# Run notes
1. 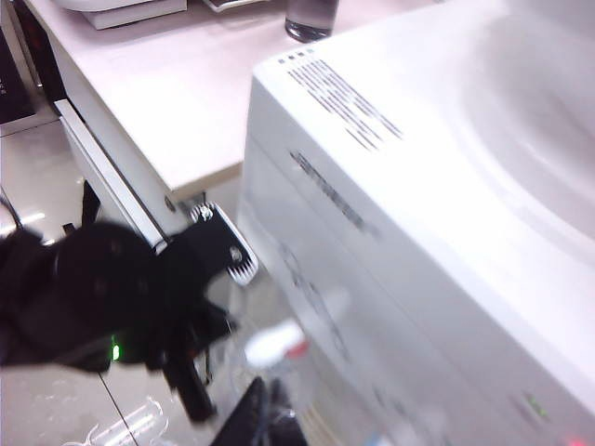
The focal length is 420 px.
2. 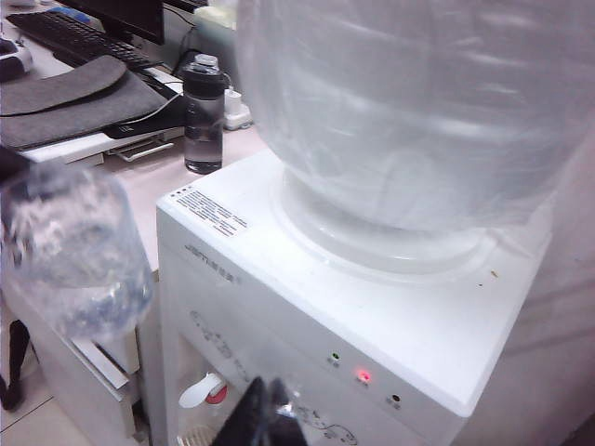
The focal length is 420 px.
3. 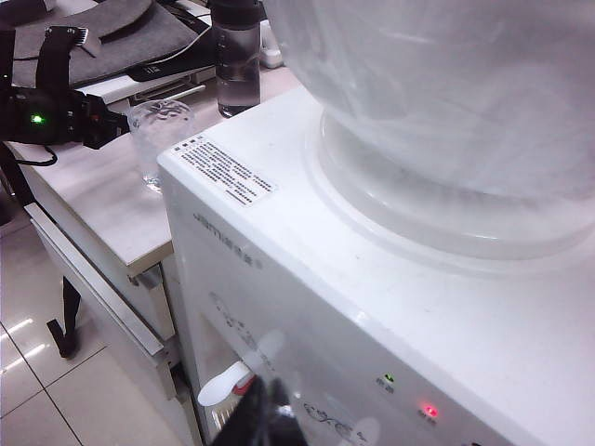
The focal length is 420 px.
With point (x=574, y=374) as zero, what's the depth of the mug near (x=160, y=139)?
The camera's distance to the mug near (x=160, y=139) is greater than its distance to point (x=574, y=374) by 0.336 m.
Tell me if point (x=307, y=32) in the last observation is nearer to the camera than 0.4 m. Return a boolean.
True
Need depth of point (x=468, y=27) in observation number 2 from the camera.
Measured from the camera, point (x=468, y=27) in observation number 2 is 0.209 m away.
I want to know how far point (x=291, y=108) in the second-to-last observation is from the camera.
Relative to the camera, point (x=291, y=108) in the second-to-last observation sits at a depth of 0.276 m.
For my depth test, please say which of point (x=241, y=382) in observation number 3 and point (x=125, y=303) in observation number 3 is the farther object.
Of point (x=241, y=382) in observation number 3 and point (x=125, y=303) in observation number 3, the more remote from the camera is point (x=125, y=303) in observation number 3.
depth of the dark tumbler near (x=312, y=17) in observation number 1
The dark tumbler near (x=312, y=17) in observation number 1 lies at roughly 0.599 m from the camera.
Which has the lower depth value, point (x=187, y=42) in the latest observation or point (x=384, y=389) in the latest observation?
In the comparison between point (x=187, y=42) in the latest observation and point (x=384, y=389) in the latest observation, the closer to the camera is point (x=384, y=389) in the latest observation.
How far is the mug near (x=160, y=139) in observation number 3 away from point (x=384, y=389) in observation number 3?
The estimated distance from point (x=384, y=389) in observation number 3 to the mug near (x=160, y=139) in observation number 3 is 0.424 m.
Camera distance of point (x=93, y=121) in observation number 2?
Point (x=93, y=121) in observation number 2 sits 0.746 m from the camera.
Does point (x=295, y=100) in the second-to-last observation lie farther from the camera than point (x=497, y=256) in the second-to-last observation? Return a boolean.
False
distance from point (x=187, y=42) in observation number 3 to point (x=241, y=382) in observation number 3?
The distance from point (x=187, y=42) in observation number 3 to point (x=241, y=382) in observation number 3 is 0.598 m.
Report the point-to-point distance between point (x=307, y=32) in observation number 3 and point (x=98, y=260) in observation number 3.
The direct distance between point (x=307, y=32) in observation number 3 and point (x=98, y=260) in observation number 3 works out to 0.593 m.
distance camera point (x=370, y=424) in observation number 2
The estimated depth of point (x=370, y=424) in observation number 2 from the camera is 0.308 m.
